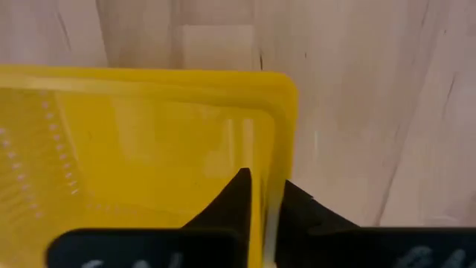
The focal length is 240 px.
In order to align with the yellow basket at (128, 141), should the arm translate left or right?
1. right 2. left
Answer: 2
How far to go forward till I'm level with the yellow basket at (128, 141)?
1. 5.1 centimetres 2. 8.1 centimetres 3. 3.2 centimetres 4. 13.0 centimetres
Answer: 1
